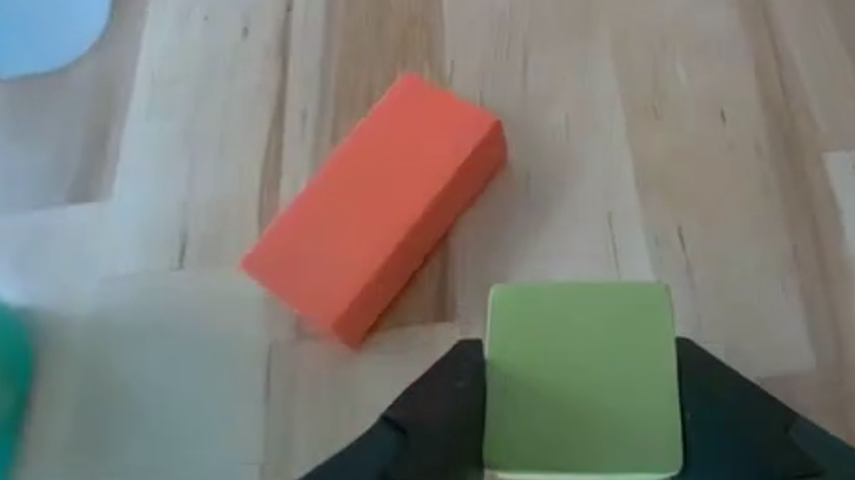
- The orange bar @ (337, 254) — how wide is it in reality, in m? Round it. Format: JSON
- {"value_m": 0.03}
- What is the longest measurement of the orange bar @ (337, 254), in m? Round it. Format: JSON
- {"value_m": 0.06}
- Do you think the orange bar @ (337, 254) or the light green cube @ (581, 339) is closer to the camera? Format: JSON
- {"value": "light green cube"}
